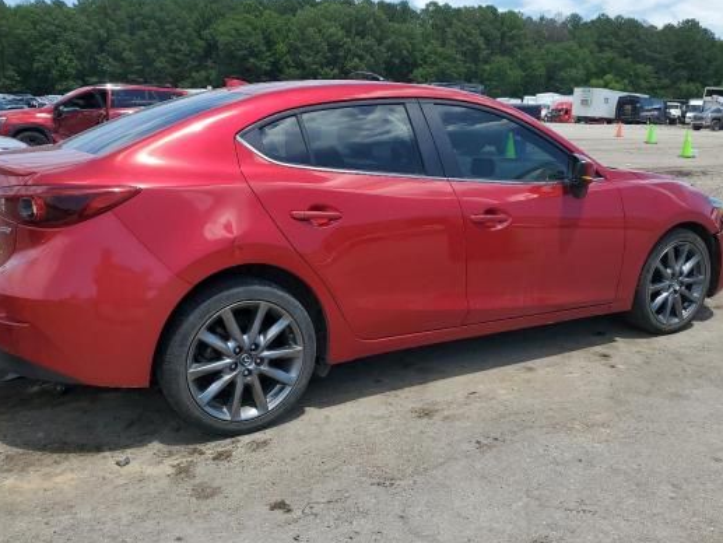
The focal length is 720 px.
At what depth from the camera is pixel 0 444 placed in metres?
3.22

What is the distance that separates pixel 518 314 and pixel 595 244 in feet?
2.16

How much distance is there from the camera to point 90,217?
2.94 metres

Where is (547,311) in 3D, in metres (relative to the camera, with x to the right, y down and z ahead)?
(1.08, 0.23, 4.22)

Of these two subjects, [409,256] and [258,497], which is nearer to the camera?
[258,497]

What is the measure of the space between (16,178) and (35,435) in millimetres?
1182

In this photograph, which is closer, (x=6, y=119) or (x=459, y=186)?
(x=459, y=186)

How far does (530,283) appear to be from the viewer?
4.08 meters

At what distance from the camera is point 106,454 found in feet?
10.4

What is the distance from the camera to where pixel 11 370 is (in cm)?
309

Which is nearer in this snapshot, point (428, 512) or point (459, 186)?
point (428, 512)

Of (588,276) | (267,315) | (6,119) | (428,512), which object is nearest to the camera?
(428,512)

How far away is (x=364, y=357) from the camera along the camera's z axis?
4.06 meters

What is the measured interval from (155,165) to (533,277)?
7.09ft

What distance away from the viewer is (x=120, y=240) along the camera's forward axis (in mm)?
2952

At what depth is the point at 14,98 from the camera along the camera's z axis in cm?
4987

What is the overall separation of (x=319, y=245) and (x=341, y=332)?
47 cm

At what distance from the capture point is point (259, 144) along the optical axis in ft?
10.9

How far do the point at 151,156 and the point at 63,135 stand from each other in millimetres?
13057

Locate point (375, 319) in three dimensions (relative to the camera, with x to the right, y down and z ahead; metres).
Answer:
(0.07, 0.24, 3.61)

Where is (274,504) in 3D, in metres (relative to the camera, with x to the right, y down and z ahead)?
(-0.34, 0.90, 2.80)

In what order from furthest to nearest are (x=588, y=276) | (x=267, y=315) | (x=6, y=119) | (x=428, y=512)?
(x=6, y=119) → (x=588, y=276) → (x=267, y=315) → (x=428, y=512)

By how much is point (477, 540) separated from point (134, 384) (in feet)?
5.10
